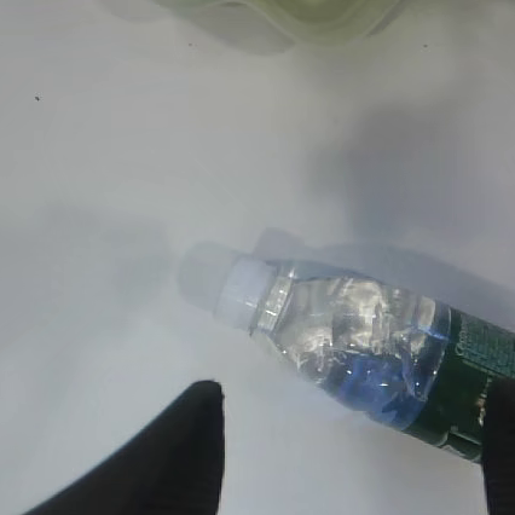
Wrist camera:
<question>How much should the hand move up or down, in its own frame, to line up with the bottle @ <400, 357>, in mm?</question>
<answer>Down 51 mm.</answer>
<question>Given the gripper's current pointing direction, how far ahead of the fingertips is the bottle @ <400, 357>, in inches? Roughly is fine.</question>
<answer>Approximately 5 in.</answer>
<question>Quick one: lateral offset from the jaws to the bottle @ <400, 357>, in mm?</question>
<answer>Right 21 mm.</answer>
